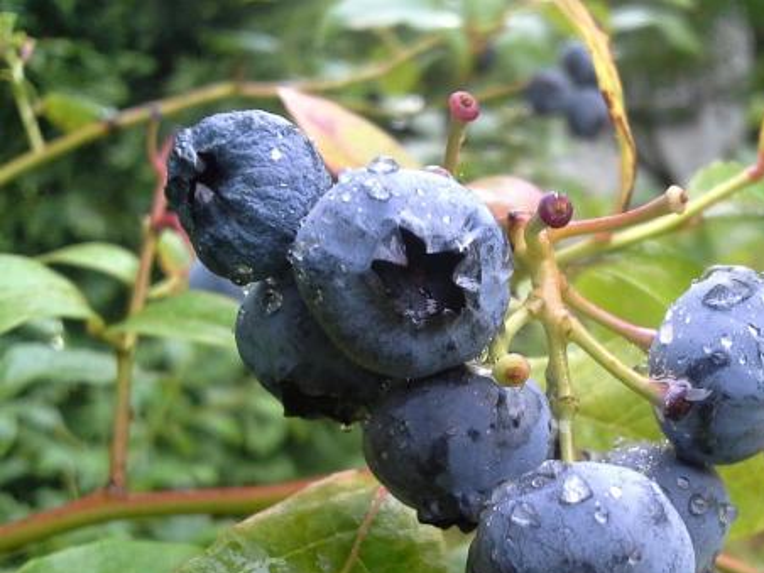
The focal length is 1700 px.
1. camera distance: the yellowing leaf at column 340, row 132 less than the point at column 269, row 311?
no
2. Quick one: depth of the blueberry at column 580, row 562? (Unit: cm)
roughly 10.2 cm
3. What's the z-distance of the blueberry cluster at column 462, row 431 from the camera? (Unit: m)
roughly 0.107 m
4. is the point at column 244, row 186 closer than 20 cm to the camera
yes
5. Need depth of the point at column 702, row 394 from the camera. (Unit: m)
roughly 0.108 m
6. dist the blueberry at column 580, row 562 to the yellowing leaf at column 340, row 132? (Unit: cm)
roughly 4.5 cm
